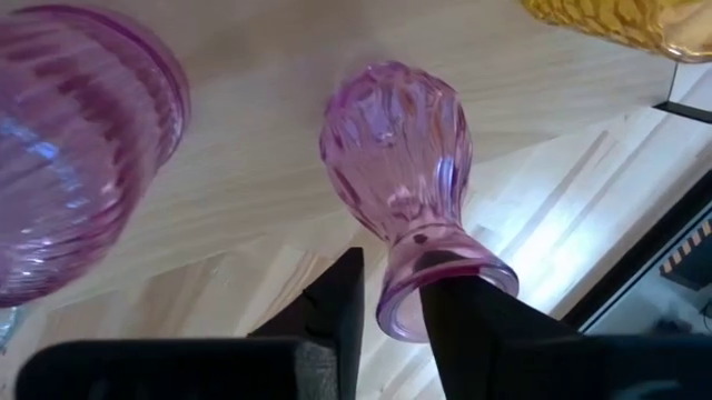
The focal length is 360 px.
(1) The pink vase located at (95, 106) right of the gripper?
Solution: Nope
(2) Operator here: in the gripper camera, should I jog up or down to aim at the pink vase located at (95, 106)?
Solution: Up
